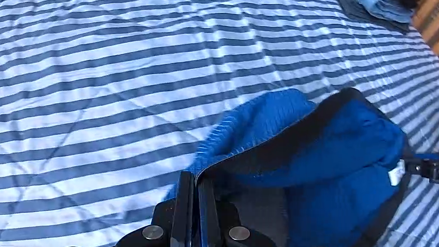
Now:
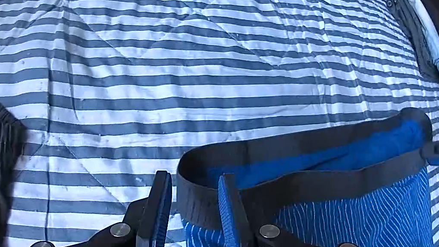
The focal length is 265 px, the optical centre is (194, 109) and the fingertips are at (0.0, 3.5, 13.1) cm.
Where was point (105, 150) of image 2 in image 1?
[1, 116]
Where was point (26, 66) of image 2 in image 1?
out of view
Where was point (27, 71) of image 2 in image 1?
out of view
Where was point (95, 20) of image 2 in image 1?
[1, 25]
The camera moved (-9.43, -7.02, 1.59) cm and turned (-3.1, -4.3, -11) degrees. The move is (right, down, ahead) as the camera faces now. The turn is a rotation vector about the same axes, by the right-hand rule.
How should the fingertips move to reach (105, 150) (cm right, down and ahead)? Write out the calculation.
Match in image 1: (1, 116)
Lens distortion: too large to triangulate
Depth by eye ≈ 19.5 cm
Right of the camera ≈ -6.9 cm
Down from the camera ≈ 3.1 cm
Offset = (right, down, depth) - fingertips = (-6.9, 3.1, 19.5) - (0.0, 3.5, 13.1) = (-6.9, -0.4, 6.4) cm
Between the fingers? no
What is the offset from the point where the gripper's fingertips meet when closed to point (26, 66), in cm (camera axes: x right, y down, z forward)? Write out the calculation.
Match in image 1: out of view, so can't triangulate
Depth by eye ≈ 19.9 cm
Right of the camera ≈ -15.0 cm
Down from the camera ≈ -3.8 cm
Offset = (right, down, depth) - fingertips = (-15.0, -3.8, 19.9) - (0.0, 3.5, 13.1) = (-15.0, -7.3, 6.8) cm
Between the fingers? no
